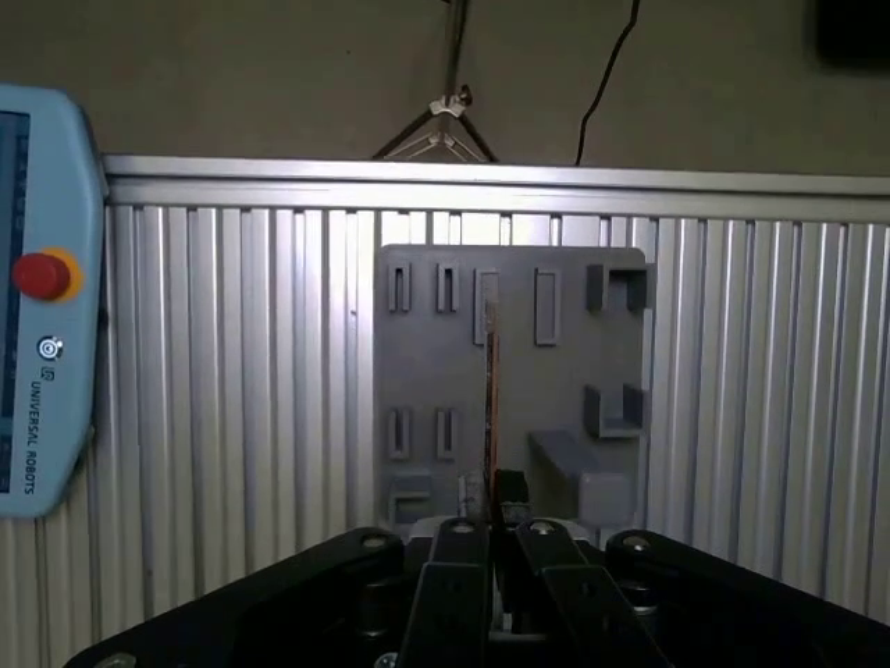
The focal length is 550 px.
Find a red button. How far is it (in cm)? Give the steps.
Position in the image: (39, 274)
Edges: (41, 253), (41, 298)
Size in pixels = 298 - 253 = 45 px
Real size ≈ 2.9 cm
Distance from the camera = focal length * real size / size in pixels = 550 * 2.9 / 45 = 35.4 cm
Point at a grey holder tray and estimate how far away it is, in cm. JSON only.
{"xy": [458, 362], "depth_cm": 42.3}
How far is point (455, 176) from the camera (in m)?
0.42
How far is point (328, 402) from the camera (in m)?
0.43
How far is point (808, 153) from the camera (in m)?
1.23
